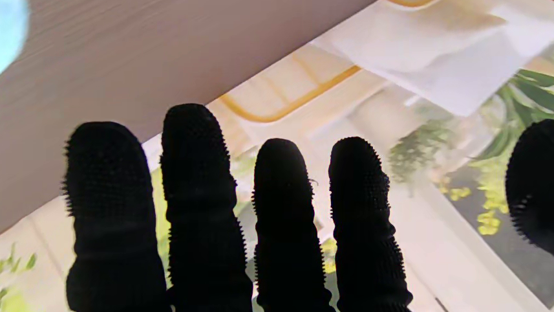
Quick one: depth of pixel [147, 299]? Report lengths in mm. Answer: 83 mm.
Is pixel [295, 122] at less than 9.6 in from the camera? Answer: No.
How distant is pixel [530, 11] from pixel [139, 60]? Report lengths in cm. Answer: 56.1 cm.
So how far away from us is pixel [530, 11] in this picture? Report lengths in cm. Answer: 53.6 cm.
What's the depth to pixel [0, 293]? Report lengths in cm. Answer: 36.4 cm.
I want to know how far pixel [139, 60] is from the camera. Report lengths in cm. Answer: 29.8 cm.
